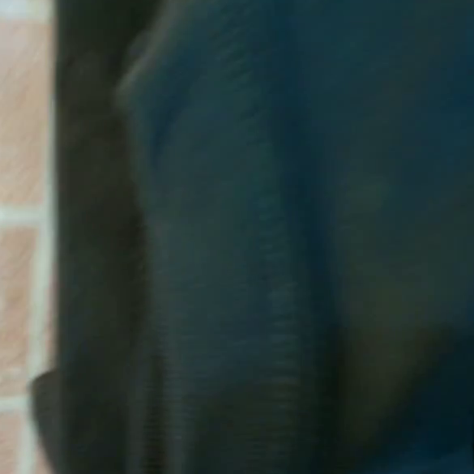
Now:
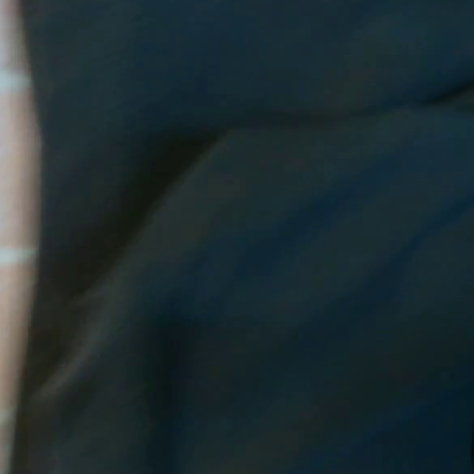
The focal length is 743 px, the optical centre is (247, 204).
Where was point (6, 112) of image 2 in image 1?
out of view
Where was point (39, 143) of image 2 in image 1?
out of view
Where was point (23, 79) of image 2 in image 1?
out of view
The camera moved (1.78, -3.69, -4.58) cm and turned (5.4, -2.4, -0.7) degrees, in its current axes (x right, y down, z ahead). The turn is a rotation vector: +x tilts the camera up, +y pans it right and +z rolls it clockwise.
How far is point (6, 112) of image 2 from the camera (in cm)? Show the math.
In image 1: out of view, so can't triangulate
Estimated depth ≈ 17.9 cm
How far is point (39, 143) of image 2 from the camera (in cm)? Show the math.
In image 1: out of view, so can't triangulate
Estimated depth ≈ 18.3 cm
